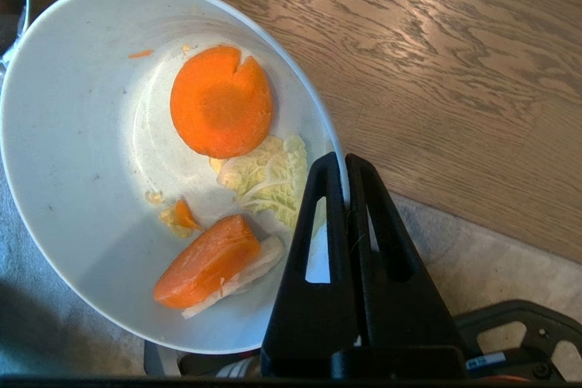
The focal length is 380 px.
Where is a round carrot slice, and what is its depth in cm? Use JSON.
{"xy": [221, 97], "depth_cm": 13.9}
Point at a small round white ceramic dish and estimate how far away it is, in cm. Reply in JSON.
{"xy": [93, 147], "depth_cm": 14.8}
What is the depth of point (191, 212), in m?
0.163
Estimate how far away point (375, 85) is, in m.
0.700
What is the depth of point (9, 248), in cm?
92.2
